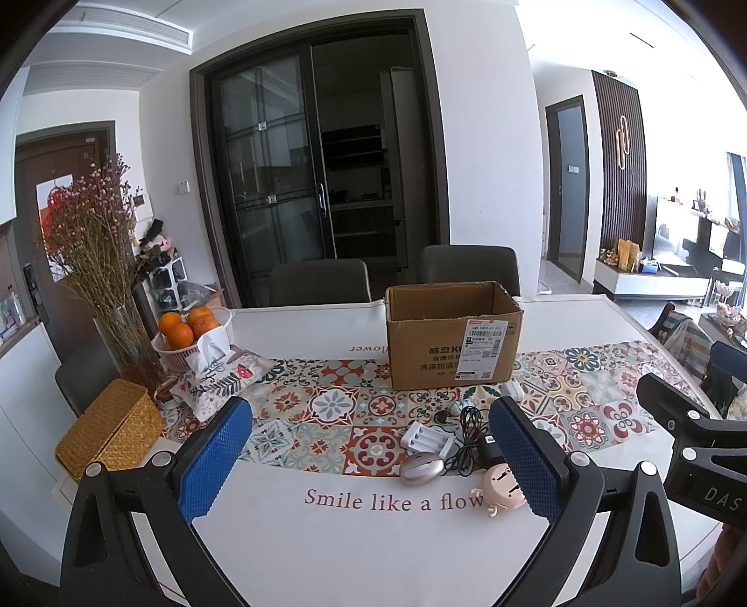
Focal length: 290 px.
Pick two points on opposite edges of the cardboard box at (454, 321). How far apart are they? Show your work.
Actual span: about 20.3 cm
Opposite edges: (452, 283), (458, 386)
Apparent span = sqrt((458 - 452)^2 + (386 - 283)^2) = 103 px
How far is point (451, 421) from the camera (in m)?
0.447
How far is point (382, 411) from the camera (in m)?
0.491
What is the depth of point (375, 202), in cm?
333.9
